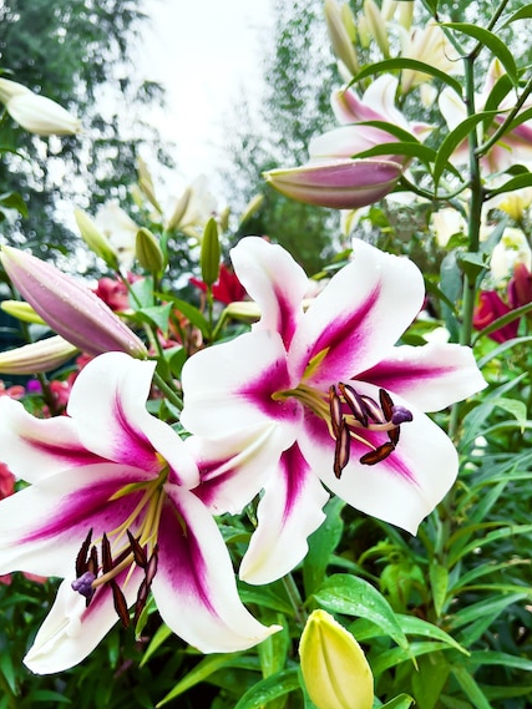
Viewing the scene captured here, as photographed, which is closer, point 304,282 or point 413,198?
point 304,282

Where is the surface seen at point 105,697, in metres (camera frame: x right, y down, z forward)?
(-0.15, 0.31, 0.61)

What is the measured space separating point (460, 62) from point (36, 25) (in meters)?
6.56

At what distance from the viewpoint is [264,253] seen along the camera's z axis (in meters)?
0.30

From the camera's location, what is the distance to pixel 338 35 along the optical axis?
688mm

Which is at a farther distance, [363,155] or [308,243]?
[308,243]

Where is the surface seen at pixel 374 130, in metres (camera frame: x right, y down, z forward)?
(0.09, -0.18, 0.55)

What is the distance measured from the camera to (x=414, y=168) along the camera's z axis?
0.67 meters

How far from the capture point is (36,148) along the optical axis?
6.83 metres

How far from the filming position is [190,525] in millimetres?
308

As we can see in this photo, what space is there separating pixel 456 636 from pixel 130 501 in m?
0.37

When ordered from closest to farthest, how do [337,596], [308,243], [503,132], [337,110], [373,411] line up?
1. [373,411]
2. [337,596]
3. [503,132]
4. [337,110]
5. [308,243]

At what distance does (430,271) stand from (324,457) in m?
1.54

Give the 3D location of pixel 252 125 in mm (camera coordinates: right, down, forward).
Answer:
(-152, -2538, 7515)

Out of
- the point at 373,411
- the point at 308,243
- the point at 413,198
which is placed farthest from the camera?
the point at 308,243

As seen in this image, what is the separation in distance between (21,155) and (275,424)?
545 millimetres

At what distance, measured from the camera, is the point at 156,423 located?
0.27 meters

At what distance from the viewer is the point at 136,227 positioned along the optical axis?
940mm

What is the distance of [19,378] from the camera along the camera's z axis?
1.46 m

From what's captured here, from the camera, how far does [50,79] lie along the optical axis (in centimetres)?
619

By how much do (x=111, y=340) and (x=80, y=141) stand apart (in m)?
7.42

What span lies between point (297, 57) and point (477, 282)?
23.4 ft

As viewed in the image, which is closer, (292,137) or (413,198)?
(413,198)
